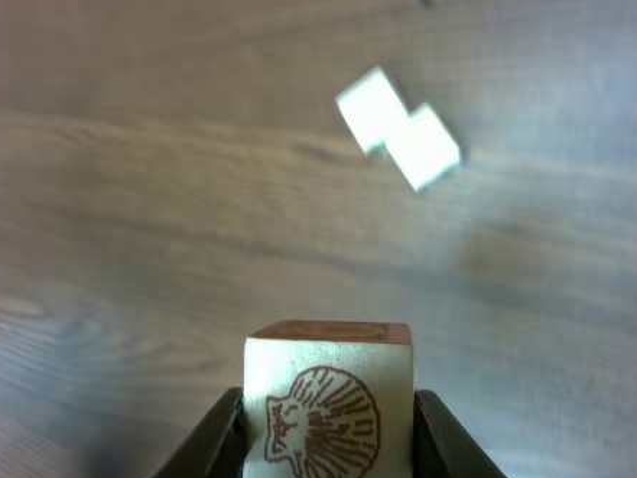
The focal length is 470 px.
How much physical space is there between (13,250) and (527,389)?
0.426 m

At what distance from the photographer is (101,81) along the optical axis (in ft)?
1.181

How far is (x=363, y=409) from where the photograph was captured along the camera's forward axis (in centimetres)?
7.8

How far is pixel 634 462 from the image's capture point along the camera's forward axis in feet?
0.771

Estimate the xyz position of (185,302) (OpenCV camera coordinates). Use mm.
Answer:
(-97, 47, 345)

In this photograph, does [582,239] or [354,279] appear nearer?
[582,239]

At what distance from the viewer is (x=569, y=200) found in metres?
0.238

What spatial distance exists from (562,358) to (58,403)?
1.325 ft

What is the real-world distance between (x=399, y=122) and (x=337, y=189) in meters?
0.064

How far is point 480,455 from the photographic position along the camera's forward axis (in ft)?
0.214

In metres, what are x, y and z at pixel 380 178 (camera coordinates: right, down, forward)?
(0.037, -0.036, 0.278)

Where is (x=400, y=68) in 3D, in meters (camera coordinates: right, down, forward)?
(0.048, -0.098, 0.269)

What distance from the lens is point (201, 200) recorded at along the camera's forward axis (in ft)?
1.089

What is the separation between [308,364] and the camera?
3.14 inches

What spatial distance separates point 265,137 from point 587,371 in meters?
0.232

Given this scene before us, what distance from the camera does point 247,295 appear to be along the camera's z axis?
322mm

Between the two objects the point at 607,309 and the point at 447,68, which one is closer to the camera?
the point at 607,309

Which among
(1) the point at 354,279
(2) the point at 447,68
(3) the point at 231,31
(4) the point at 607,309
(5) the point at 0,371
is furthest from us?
(5) the point at 0,371

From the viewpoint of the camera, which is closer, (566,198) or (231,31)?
(566,198)

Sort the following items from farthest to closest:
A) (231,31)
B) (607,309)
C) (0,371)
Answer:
(0,371), (231,31), (607,309)

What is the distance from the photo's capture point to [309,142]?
29.5cm

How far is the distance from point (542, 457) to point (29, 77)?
1.522ft

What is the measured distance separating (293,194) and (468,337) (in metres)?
0.137
